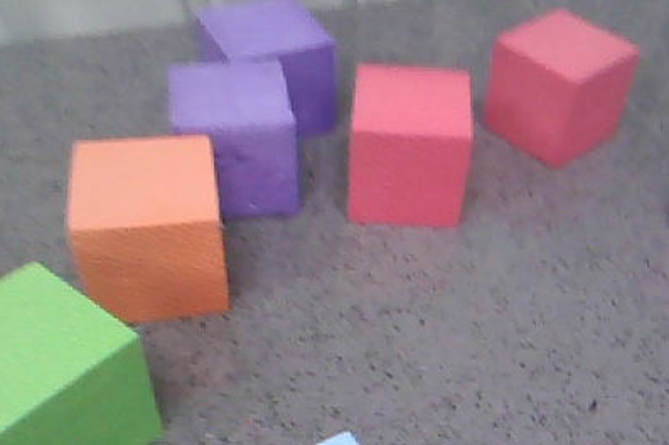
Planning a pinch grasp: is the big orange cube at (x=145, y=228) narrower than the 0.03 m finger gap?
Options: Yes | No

No

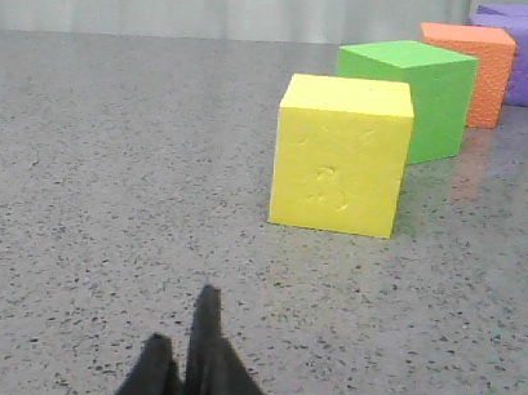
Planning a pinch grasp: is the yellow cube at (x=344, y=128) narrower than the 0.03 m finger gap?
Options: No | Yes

No

